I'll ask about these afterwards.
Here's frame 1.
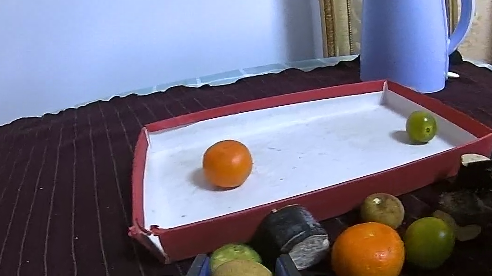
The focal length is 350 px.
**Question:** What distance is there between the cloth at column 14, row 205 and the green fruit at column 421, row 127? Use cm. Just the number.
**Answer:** 43.4

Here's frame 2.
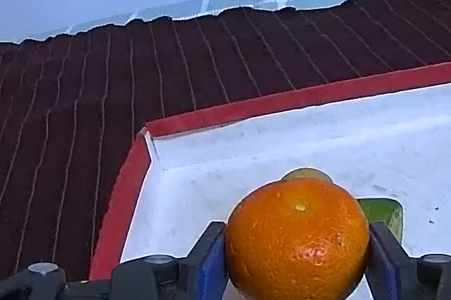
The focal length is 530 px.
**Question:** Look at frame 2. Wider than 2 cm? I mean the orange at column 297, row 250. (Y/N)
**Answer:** Y

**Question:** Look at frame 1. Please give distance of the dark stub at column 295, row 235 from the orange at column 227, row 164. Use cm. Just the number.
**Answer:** 10.6

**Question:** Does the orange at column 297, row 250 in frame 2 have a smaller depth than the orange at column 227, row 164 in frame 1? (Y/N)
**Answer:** Y

